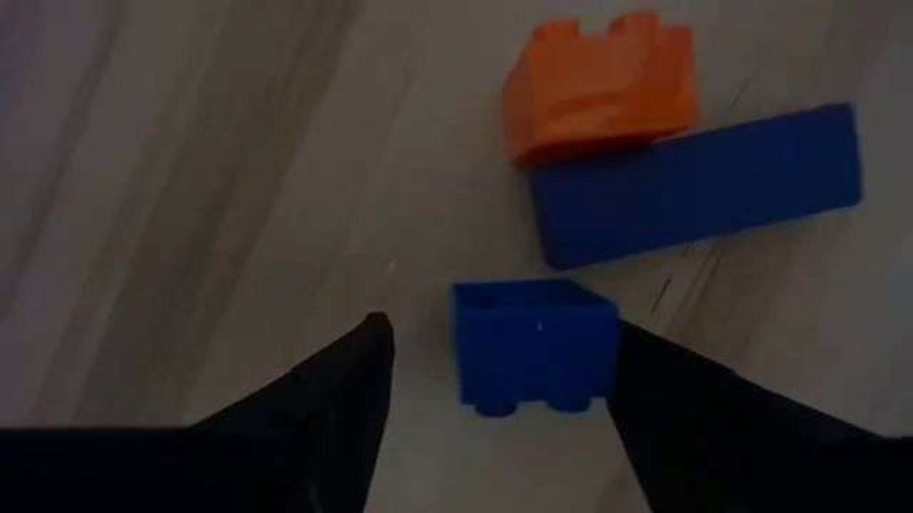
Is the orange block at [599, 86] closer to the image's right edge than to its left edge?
yes
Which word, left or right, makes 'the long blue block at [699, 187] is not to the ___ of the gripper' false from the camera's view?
right
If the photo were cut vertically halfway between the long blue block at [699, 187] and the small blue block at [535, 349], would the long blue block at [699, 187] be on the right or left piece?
right
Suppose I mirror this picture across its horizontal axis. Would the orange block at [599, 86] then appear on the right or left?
right
